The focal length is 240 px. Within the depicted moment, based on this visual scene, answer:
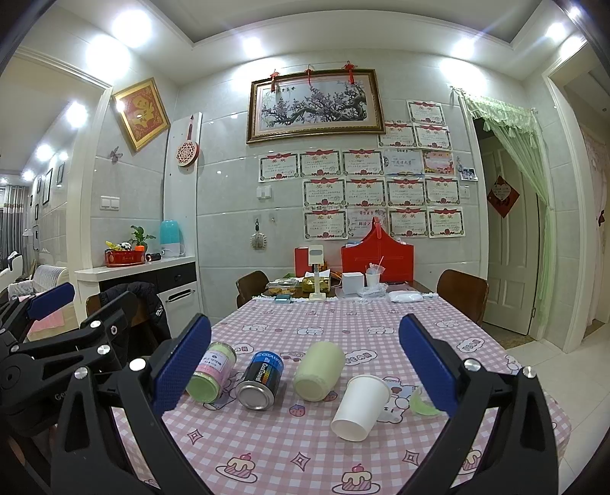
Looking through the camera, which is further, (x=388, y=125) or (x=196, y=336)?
(x=388, y=125)

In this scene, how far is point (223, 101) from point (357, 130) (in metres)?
1.10

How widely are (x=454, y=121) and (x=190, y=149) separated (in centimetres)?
200.8

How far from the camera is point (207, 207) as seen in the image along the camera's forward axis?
64.41 inches

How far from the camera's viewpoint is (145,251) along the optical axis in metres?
1.29

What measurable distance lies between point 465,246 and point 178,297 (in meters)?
1.98

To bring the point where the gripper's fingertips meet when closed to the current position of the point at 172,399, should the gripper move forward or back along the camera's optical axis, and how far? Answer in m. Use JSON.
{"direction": "back", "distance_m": 0.063}

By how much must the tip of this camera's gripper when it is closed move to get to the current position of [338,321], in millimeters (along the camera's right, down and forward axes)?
(111, 199, 597)

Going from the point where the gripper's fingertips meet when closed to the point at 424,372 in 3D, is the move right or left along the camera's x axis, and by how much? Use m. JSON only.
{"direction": "right", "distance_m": 0.050}

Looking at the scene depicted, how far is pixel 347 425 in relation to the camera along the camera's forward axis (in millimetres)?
238

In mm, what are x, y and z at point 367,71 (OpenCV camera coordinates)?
(473, -1317, 1343)

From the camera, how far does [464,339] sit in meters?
0.48

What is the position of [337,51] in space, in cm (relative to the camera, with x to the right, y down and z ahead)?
(26.8, -157.5, 138.3)

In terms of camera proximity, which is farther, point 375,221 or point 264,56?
point 264,56

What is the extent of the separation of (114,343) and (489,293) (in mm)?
2992

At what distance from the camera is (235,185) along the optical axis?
1.59 meters

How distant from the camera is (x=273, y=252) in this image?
1.56 m

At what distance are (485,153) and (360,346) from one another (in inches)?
95.66

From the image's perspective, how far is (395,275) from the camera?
1.24m

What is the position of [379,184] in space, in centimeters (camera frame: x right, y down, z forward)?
(48.1, -40.7, 141.5)

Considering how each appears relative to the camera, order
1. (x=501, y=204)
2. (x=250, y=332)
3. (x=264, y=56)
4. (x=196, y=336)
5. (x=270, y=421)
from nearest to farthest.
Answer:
(x=196, y=336) < (x=270, y=421) < (x=250, y=332) < (x=264, y=56) < (x=501, y=204)

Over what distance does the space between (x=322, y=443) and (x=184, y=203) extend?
180.2 centimetres

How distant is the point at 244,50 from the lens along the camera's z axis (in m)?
1.35

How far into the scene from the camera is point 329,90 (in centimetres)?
141.0

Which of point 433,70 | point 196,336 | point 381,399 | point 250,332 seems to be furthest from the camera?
point 433,70

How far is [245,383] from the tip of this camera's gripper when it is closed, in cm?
26.9

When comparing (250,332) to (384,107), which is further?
(384,107)
